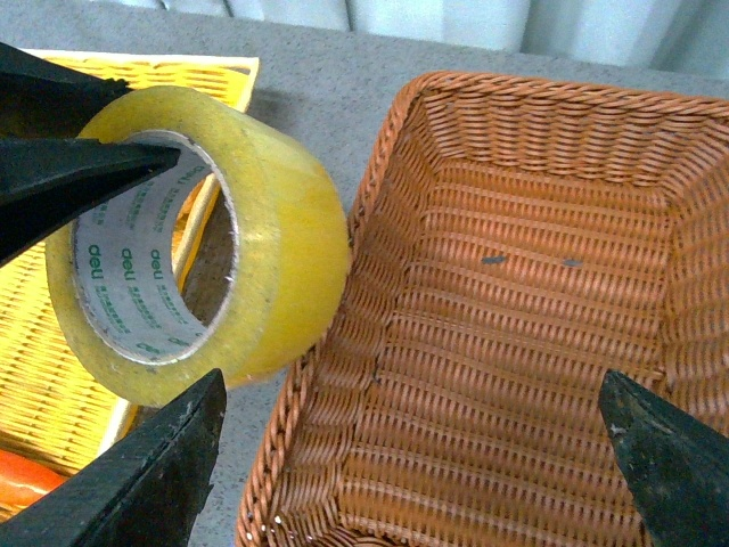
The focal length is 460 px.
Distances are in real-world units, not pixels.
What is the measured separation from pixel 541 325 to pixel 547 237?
66 mm

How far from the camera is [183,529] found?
0.280ft

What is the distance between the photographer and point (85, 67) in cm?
41.7

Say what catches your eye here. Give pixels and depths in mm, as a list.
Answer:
- empty basket (512, 341): 297 mm
- tape (273, 228): 140 mm

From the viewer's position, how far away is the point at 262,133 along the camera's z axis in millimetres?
155

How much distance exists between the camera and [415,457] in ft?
0.906

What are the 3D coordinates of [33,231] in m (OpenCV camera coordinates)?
(-0.115, -0.016, 0.155)

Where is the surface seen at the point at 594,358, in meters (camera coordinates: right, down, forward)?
(0.145, 0.050, 0.285)

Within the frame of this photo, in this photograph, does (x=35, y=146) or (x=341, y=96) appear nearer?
(x=35, y=146)

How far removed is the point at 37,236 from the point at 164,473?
121mm

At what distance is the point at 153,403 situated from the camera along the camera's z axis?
0.521 ft

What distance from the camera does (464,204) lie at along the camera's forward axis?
1.130ft

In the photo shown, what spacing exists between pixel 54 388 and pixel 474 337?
315 millimetres

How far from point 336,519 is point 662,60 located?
450 millimetres

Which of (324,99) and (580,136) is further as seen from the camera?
(324,99)

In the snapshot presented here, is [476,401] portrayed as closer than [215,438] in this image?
No

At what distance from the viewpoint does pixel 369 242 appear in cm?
29.9

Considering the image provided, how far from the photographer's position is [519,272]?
0.315 m
